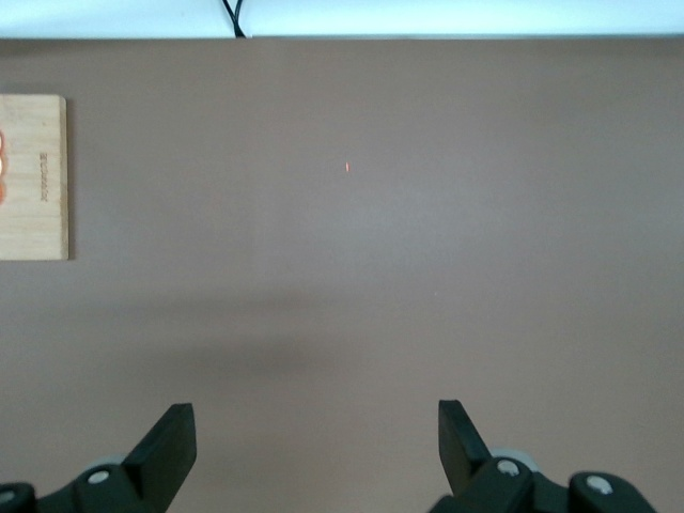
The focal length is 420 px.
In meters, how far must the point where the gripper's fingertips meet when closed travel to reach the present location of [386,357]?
0.471

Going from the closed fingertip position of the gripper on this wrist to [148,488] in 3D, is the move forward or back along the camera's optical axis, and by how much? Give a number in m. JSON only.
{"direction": "back", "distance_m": 0.050}

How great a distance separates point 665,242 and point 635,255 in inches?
2.00

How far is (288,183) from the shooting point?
24.18 inches

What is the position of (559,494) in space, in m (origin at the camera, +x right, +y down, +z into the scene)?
(0.053, 0.058, 0.101)

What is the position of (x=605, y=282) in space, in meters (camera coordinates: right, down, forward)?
(0.397, 0.037, 0.624)

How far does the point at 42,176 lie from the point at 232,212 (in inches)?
10.83

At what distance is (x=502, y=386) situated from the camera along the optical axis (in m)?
0.624

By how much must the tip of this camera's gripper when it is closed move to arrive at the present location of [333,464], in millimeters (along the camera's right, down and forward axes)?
(-5, 252, 459)

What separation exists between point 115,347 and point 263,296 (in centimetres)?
23.4

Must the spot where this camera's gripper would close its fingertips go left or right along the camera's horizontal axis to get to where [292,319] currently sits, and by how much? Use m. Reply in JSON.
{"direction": "left", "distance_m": 0.067}

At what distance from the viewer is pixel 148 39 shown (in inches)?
23.91

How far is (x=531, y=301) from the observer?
2.044ft

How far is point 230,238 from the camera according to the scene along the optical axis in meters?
0.614

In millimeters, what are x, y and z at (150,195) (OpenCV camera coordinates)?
(-289, -94, 611)

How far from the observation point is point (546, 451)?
627 mm

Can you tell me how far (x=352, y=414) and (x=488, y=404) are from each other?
0.208 meters

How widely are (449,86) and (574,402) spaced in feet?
1.693

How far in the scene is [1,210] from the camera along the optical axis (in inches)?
23.17

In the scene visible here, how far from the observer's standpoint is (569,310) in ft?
2.047

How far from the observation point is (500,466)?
0.105 metres

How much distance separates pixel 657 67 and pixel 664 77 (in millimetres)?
17
